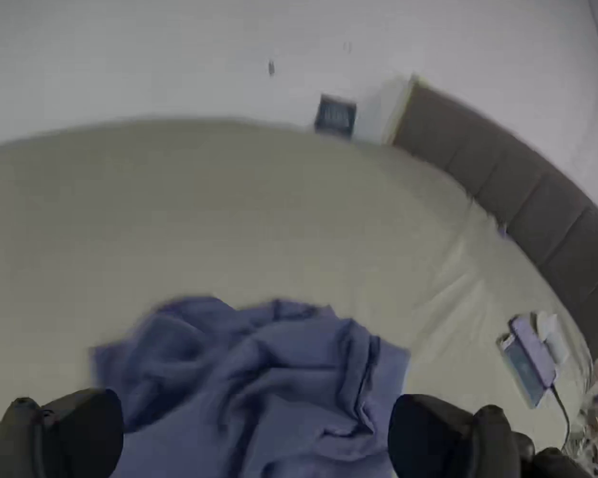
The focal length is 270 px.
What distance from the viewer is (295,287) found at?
33.0 cm

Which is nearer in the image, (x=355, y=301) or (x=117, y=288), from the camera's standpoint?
(x=117, y=288)

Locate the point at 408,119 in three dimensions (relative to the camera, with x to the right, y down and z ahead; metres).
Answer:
(0.469, -0.507, 1.035)

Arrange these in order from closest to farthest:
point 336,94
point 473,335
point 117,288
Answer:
point 117,288
point 473,335
point 336,94

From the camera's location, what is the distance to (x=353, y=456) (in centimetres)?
16.5

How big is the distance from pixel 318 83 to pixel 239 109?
0.314 metres

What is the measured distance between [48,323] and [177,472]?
19.7 centimetres

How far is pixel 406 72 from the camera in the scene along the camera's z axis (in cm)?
101.6

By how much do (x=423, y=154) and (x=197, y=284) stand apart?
100.3cm

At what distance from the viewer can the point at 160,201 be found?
1.244 feet

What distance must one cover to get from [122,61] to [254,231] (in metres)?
0.723

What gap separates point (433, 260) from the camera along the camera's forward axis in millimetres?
478

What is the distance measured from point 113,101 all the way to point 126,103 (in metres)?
0.046

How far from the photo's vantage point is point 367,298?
35.4 centimetres

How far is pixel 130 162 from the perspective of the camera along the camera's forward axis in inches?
17.89

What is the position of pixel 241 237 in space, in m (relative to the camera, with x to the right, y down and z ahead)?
(-0.080, -0.003, 0.370)

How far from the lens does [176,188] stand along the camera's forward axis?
0.418m

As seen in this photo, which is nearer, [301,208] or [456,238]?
[301,208]

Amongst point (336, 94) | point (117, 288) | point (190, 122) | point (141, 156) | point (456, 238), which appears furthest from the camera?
point (336, 94)

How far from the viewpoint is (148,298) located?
25.0 cm

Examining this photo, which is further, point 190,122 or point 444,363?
point 190,122

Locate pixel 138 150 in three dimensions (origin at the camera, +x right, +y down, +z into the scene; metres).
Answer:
(-0.341, -0.206, 0.505)

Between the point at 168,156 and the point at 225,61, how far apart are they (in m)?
0.465
